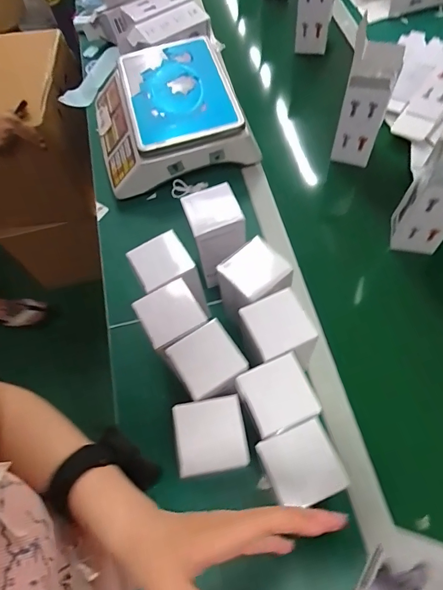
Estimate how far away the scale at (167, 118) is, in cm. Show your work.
Edges: (99, 140), (239, 102)
True size ≈ 28.6 cm
Size in pixels = √((239 − 99)² + (140 − 102)²) = 145 px
Focal length ≈ 390 px
Distance = focal length × true size ÷ size in pixels = 390 × 28.6 ÷ 145 = 76.9 cm
